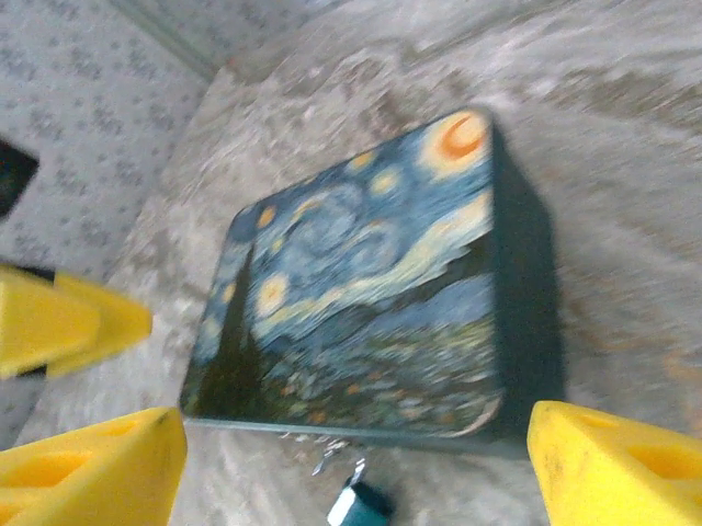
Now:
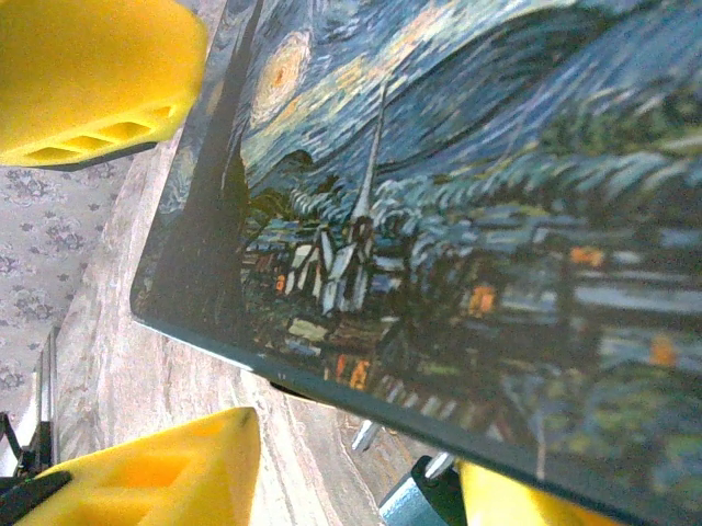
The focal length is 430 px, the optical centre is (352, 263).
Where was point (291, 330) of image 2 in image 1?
[290, 409]
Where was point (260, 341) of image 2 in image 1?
[277, 411]
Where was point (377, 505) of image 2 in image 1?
[327, 522]
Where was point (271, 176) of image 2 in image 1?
[273, 341]
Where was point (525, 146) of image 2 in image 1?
[362, 344]
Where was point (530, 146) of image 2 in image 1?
[363, 344]
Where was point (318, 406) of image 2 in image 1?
[286, 471]
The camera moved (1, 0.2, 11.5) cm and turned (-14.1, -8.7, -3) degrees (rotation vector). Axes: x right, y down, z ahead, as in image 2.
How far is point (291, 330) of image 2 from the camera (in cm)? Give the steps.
Same point in image 1: (290, 409)
Lens distortion: small
Corrected for the turn = (290, 409) rotated by (14.1, 8.7, 3) degrees = (353, 295)
Shift in x = 353 − 291 = 62 px
Pixels from centre = 353 − 352 = 1 px
Depth = (focal length × move right − pixels from centre × move ahead) ÷ shift = (430 × 1 − 1 × 11.5) ÷ 62 = (430 − 11.5) ÷ 62 = 418.5 ÷ 62 = 6.8 cm
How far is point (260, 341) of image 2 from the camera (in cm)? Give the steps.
Same point in image 1: (277, 411)
Lens distortion: small
Corrected for the turn = (277, 411) rotated by (14.1, 8.7, 3) degrees = (341, 296)
Shift in x = 341 − 260 = 81 px
Pixels from centre = 341 − 352 = -11 px
Depth = (focal length × move right − pixels from centre × move ahead) ÷ shift = (430 × 1 − (-11) × 11.5) ÷ 81 = (430 − (-126.5)) ÷ 81 = 556.5 ÷ 81 = 6.9 cm
